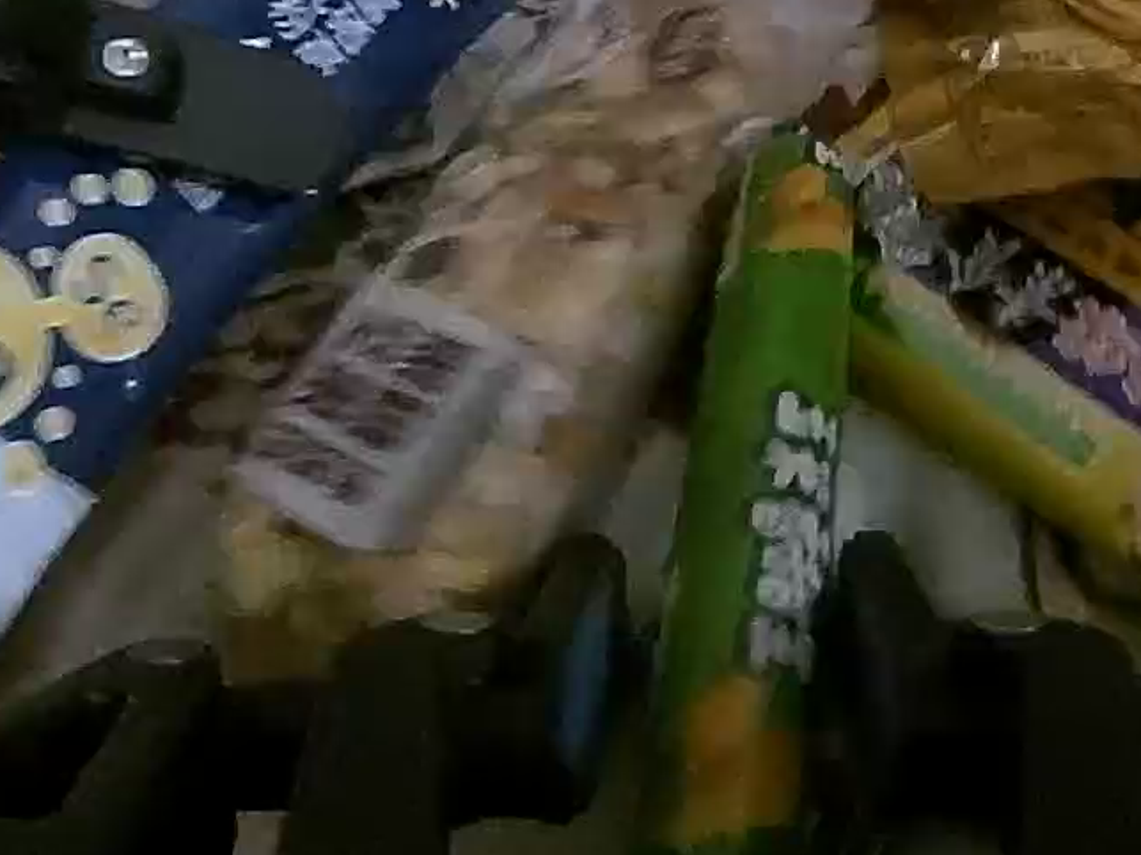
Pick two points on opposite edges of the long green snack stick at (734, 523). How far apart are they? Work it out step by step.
Physical span ≈ 1.6 cm
Opposite edges: (677, 514), (838, 540)
Span in the image = sqrt((838 - 677)^2 + (540 - 514)^2) = 163 px
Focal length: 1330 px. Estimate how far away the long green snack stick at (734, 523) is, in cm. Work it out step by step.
Depth = focal length * physical span / span in the image = 1330 * 1.6 / 163 = 13.1 cm
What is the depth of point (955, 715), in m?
0.09
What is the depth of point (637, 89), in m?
0.19
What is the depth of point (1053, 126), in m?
0.19
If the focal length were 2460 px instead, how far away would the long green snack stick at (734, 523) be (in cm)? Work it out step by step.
Depth = focal length * physical span / span in the image = 2460 * 1.6 / 163 = 24.1 cm
